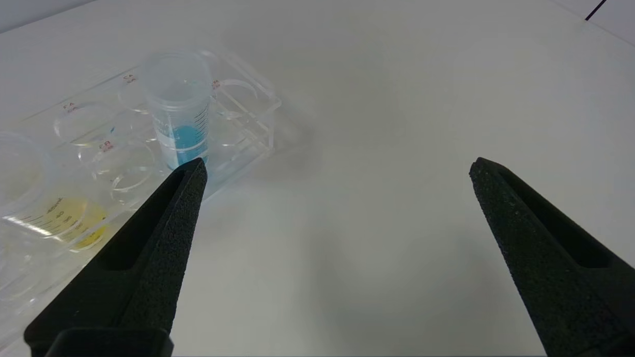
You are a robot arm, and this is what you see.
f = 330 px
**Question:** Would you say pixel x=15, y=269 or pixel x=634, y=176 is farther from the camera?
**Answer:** pixel x=634, y=176

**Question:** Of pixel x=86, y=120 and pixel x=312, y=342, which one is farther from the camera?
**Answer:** pixel x=86, y=120

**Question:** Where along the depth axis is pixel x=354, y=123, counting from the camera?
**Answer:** 31.9 cm

